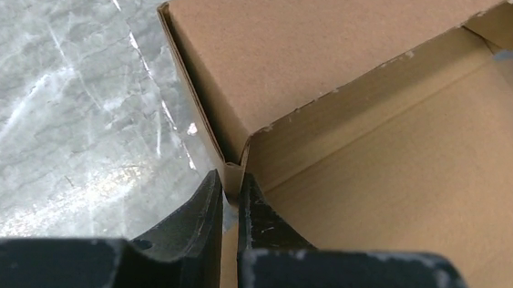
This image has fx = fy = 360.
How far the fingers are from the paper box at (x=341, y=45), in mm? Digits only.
68
